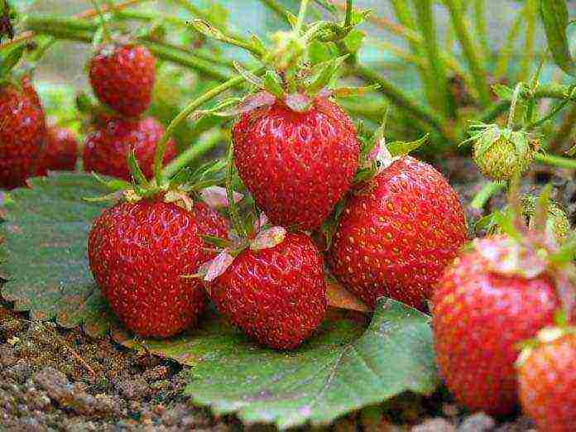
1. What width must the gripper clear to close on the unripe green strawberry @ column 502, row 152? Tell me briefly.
Approximately 0.015 metres.
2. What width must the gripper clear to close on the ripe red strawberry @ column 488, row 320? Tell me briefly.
Approximately 0.024 metres.
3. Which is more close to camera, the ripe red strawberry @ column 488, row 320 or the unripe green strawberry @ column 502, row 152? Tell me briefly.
The ripe red strawberry, I think.
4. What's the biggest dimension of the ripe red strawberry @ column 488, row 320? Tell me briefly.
Probably 0.036 metres.
